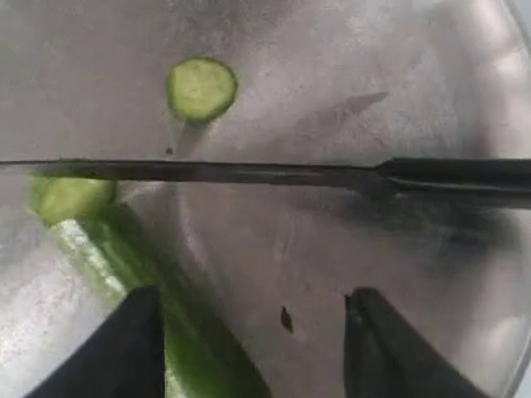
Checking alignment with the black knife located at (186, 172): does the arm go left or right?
For the black knife located at (186, 172), it's left.
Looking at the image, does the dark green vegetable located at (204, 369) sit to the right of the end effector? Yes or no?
No.
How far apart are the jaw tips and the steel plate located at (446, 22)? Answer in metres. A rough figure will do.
I'd put it at 0.15 m.
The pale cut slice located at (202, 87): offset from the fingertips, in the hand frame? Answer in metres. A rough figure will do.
The fingertips need to go 0.02 m left, 0.02 m up and 0.10 m forward.
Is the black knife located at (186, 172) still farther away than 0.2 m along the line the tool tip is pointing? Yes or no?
No.
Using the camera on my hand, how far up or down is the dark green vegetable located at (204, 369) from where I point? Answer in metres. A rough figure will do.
Moving 0.04 m down aligns it.
